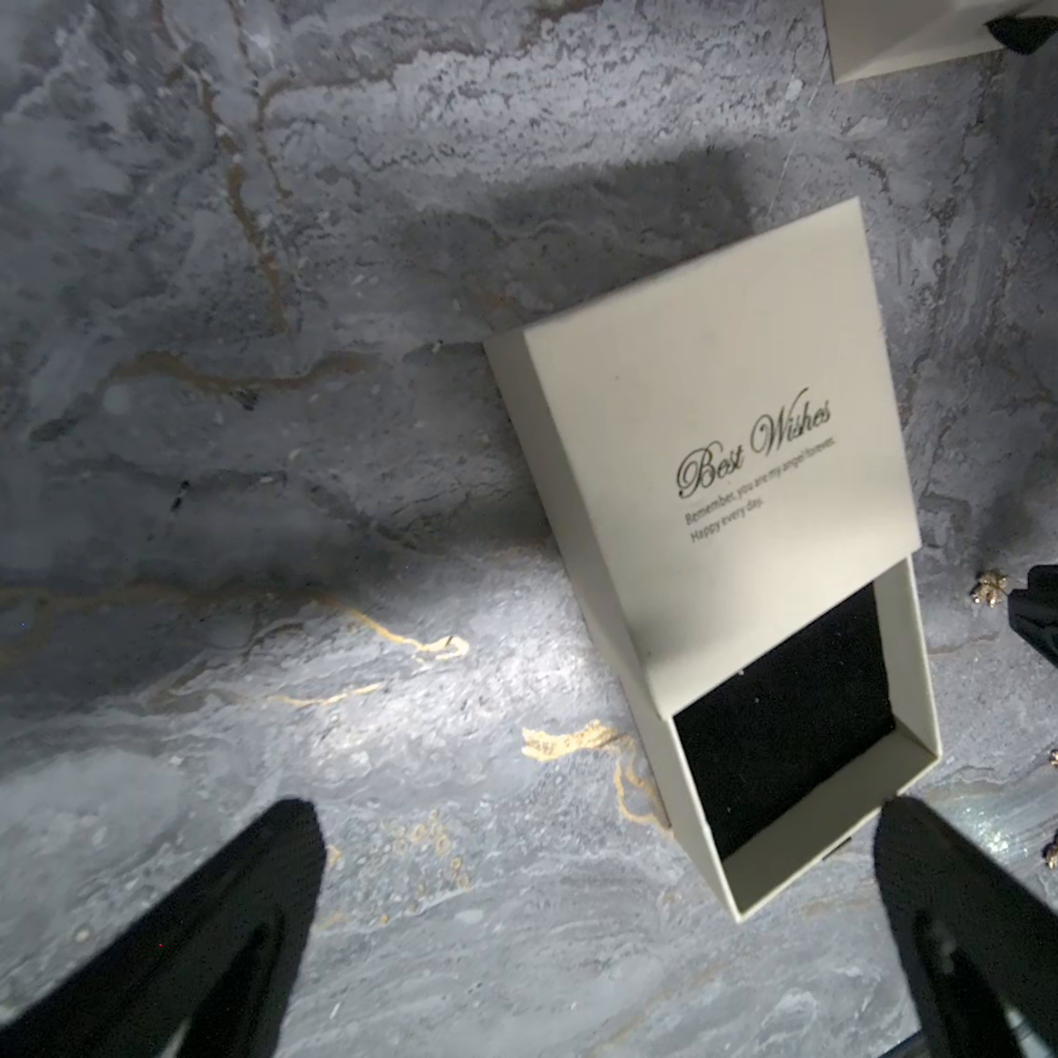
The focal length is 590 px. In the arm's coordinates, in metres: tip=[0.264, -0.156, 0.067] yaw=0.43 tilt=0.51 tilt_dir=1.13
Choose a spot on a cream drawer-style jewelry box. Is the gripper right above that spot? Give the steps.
Cream drawer-style jewelry box: at (722, 438)
Going straight down, the gripper lands at: (512, 681)
Error right in the picture ≈ 0.035 m
Error up in the picture ≈ 0.058 m
Picture right, in the arm's axes = (cos(yaw), sin(yaw)) = (cos(0.43), sin(0.43)) = (0.909, 0.417)
Picture up, in the arm's axes = (-sin(yaw), cos(yaw)) = (-0.417, 0.909)
Move = error right × picture right + error up × picture up = 0.035 × (0.909, 0.417) + 0.058 × (-0.417, 0.909) = (0.008, 0.067) m
Target = tip + move = (0.264, -0.156) + (0.008, 0.067) = (0.272, -0.089) m
Distance to move = √(0.008² + 0.067²) = 0.067 m
Lined up (within 0.02 m)? 0.067 ≥ 0.02, so no
